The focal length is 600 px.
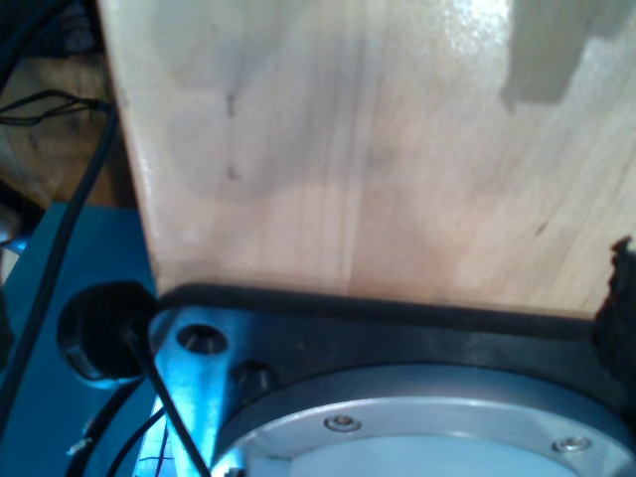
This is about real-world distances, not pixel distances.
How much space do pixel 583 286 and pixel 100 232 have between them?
1075mm

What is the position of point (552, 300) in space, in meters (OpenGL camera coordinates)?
(0.052, -0.013, -0.134)

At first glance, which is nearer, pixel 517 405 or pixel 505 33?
pixel 505 33

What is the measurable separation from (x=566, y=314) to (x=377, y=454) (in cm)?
5.3

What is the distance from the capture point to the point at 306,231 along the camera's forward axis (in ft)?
0.416

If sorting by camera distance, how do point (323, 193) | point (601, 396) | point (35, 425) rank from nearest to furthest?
1. point (323, 193)
2. point (601, 396)
3. point (35, 425)

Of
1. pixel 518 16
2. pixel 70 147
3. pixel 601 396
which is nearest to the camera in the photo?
pixel 518 16

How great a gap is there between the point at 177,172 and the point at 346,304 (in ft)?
0.156

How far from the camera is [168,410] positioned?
149 mm

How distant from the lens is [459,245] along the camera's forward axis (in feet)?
0.412

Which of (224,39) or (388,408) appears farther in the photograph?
(388,408)

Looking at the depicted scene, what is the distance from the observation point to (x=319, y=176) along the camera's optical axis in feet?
0.385

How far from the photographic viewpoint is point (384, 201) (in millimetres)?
120

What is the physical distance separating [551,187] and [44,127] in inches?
41.26

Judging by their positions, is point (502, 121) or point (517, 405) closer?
point (502, 121)

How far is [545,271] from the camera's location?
5.05 inches

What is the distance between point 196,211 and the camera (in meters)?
0.126

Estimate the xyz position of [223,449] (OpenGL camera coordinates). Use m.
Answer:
(-0.023, -0.052, -0.152)

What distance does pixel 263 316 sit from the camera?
137 millimetres

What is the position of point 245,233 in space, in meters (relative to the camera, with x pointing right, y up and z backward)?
(-0.015, 0.002, -0.129)

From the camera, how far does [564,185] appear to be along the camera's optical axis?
0.372 feet

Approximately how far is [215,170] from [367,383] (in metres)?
0.057
